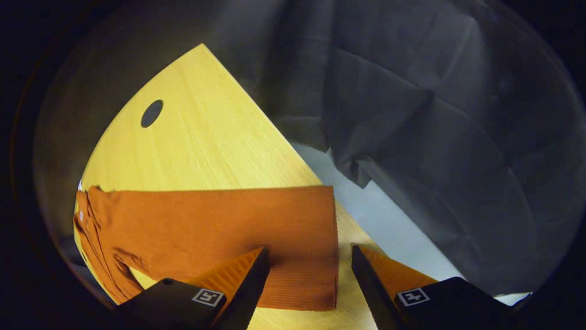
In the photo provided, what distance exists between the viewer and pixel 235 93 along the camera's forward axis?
0.22m

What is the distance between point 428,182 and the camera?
1.640 ft

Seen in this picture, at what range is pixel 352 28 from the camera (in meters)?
0.31

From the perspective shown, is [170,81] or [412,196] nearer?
[170,81]

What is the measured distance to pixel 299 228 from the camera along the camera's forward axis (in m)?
0.15

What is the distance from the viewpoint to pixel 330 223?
14.7cm

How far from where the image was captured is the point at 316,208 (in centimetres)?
15.6

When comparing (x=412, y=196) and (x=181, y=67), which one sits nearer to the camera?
(x=181, y=67)

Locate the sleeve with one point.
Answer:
(111, 270)

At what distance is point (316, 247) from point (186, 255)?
0.14 meters

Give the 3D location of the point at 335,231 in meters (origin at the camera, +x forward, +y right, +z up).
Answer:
(0.144, 0.034, -0.063)

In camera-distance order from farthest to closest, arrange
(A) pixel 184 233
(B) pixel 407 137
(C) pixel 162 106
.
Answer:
1. (B) pixel 407 137
2. (C) pixel 162 106
3. (A) pixel 184 233

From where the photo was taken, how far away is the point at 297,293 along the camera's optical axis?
0.410 ft

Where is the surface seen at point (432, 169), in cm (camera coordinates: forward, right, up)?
(45.3, 42.0, -1.4)

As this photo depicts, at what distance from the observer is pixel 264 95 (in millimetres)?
584

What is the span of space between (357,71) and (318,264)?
19.13 inches

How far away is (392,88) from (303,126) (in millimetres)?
420

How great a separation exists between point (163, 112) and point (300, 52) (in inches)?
15.99
